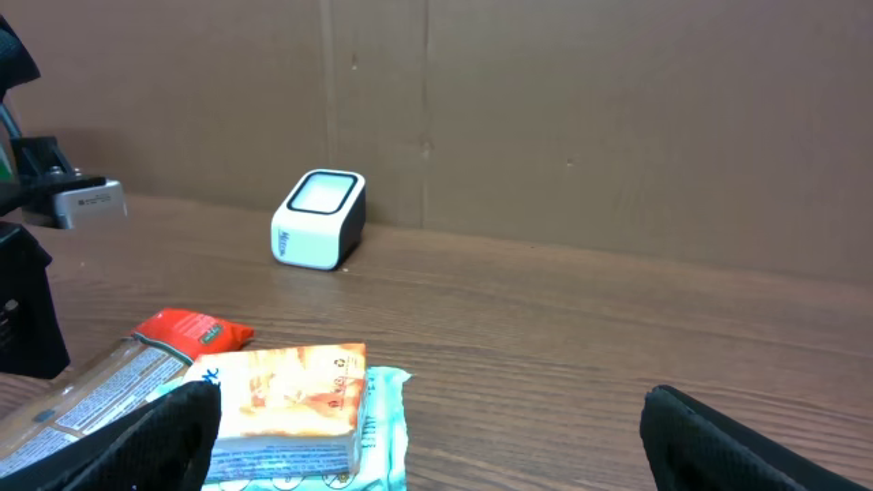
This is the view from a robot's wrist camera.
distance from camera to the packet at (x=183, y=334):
0.36 m.
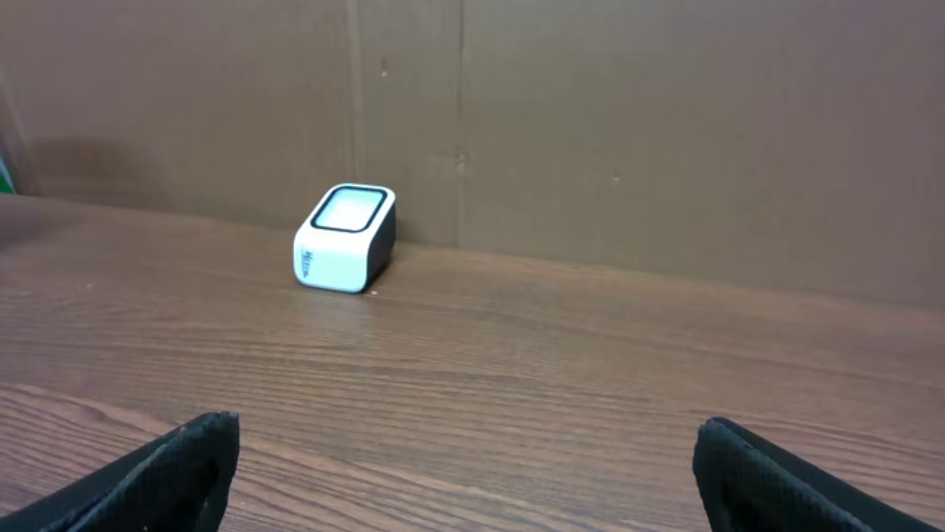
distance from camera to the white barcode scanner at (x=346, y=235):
0.52 m.
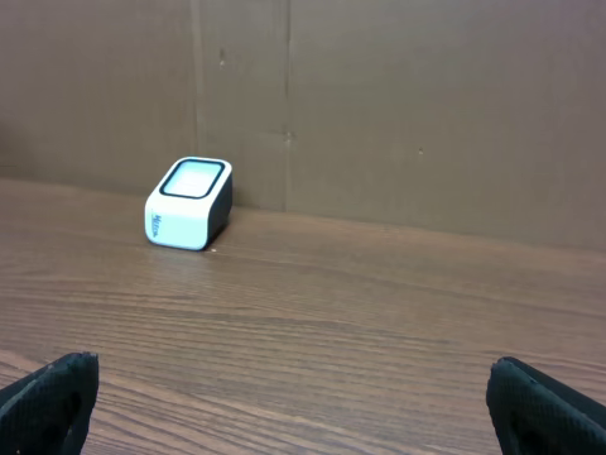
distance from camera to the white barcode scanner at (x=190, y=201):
0.52 m.
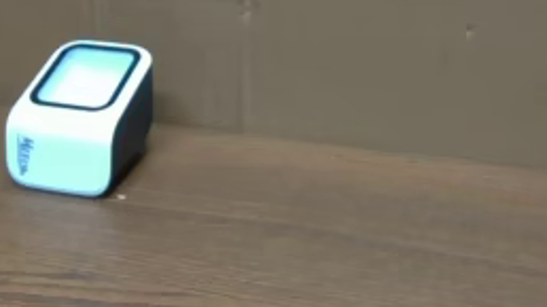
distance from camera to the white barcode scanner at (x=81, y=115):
0.52 m.
